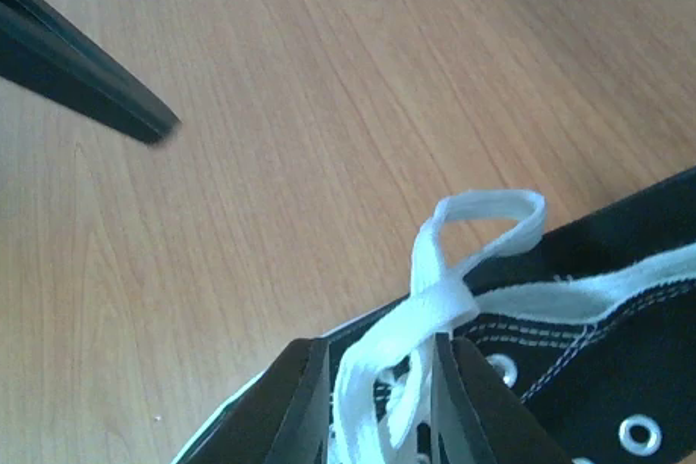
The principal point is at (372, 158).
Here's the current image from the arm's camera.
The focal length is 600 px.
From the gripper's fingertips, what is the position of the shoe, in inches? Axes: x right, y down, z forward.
(2.8, 0.2, 1.7)
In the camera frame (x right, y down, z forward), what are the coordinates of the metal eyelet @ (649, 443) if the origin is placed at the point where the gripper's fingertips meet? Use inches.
(2.5, 1.2, 1.6)
